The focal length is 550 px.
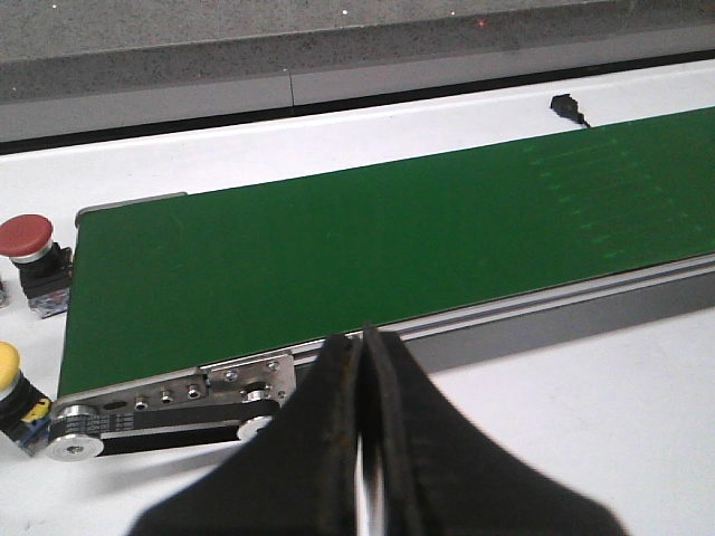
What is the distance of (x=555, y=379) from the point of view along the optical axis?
0.382m

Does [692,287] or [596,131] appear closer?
[692,287]

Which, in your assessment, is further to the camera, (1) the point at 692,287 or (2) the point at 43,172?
(2) the point at 43,172

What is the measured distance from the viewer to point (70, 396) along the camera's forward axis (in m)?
0.297

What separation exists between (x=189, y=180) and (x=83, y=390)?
0.865 feet

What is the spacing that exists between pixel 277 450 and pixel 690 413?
38.0 centimetres

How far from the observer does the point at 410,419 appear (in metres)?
0.080

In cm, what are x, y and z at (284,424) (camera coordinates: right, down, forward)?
(-1.1, 2.6, 7.9)

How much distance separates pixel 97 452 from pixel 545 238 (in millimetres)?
304

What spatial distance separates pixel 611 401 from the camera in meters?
0.370

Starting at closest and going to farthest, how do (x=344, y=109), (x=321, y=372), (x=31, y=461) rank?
1. (x=321, y=372)
2. (x=31, y=461)
3. (x=344, y=109)

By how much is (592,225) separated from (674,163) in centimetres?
10.6

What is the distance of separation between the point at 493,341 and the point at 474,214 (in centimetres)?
9.0

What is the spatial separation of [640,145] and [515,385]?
0.739 ft

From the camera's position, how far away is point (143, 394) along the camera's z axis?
0.307 meters

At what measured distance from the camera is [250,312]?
33.8cm

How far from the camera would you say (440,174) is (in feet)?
1.402

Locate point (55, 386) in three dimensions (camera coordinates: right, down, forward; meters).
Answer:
(-0.209, 0.099, 0.380)

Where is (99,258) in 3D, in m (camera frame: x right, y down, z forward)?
(-0.173, 0.010, 0.370)

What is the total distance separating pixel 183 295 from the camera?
348 millimetres

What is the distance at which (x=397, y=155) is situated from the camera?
552 millimetres

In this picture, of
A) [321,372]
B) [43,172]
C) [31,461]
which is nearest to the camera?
[321,372]

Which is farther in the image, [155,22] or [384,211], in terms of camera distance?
[155,22]
